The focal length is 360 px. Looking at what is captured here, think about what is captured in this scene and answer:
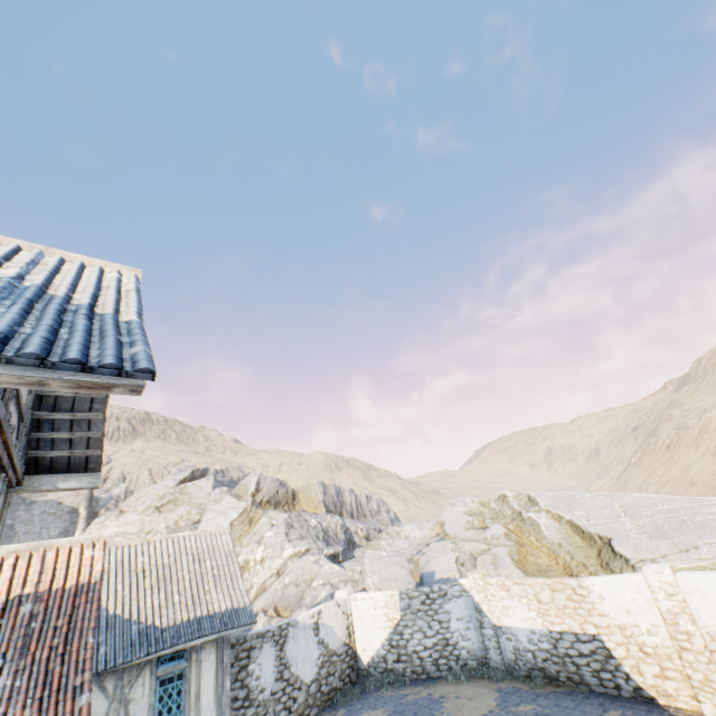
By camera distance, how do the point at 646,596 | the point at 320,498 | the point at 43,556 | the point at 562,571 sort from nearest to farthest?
1. the point at 43,556
2. the point at 646,596
3. the point at 562,571
4. the point at 320,498

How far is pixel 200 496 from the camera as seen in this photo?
131 ft

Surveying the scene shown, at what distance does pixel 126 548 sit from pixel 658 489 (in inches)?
2836

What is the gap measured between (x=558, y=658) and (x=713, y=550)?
20.1 ft

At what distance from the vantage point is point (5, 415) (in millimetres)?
3621

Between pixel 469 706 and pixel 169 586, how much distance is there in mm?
10229

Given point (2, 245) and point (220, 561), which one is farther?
point (220, 561)

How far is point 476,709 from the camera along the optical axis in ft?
36.2

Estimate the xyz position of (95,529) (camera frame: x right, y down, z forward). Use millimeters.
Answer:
(-26885, 17599, 36688)

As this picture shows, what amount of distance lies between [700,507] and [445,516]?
15623 mm

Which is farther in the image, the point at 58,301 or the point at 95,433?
the point at 95,433

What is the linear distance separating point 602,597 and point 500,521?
11326mm

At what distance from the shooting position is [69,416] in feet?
19.7

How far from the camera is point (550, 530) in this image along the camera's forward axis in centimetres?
1762

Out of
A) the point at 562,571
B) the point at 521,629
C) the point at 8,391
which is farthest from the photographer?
the point at 562,571

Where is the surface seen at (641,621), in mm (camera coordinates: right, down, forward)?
(8145, 7566, 10281)

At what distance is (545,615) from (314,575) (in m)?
13.2

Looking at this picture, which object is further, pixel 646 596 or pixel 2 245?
pixel 646 596

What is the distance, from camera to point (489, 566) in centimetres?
1703

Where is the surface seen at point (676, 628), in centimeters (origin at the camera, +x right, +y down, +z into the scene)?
(853, 724, 959)

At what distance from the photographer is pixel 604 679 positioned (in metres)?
10.8

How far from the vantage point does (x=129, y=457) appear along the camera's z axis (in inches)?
3137

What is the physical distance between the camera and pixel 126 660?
9.33 meters
